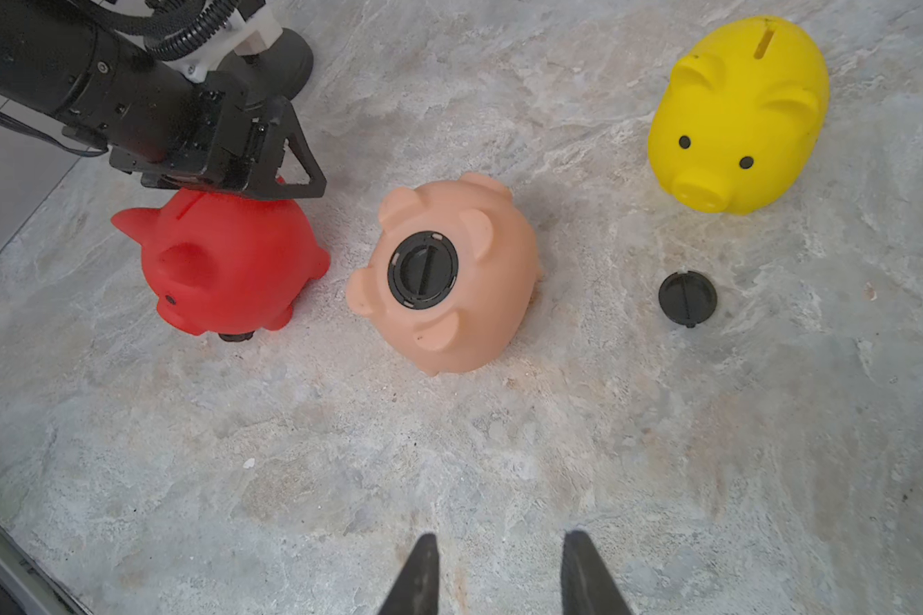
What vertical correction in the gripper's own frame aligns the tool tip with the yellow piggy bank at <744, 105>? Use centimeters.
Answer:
The up/down move of the end effector in its own frame that lines it up with the yellow piggy bank at <744, 105> is 5.6 cm up.
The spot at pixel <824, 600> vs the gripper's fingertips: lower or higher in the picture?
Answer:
The spot at pixel <824, 600> is lower in the picture.
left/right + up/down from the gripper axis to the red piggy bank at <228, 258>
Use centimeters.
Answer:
The sideways and vertical offset from the gripper's axis to the red piggy bank at <228, 258> is 18.4 cm to the left and 3.5 cm down.
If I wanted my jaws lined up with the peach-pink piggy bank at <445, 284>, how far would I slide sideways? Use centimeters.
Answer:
Lining my fingers up with the peach-pink piggy bank at <445, 284> takes a sideways move of 3.3 cm to the left.
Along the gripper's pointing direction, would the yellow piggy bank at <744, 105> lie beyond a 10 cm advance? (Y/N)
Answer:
Y.
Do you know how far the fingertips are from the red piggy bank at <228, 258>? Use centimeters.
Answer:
The separation between the fingertips and the red piggy bank at <228, 258> measures 29.1 cm.
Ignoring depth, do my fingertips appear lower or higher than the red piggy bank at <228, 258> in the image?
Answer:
In the image, the fingertips appear lower than the red piggy bank at <228, 258>.
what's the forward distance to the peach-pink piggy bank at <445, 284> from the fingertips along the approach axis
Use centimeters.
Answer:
In the pointing direction, the distance still to close between the jaws and the peach-pink piggy bank at <445, 284> is 17.4 cm.
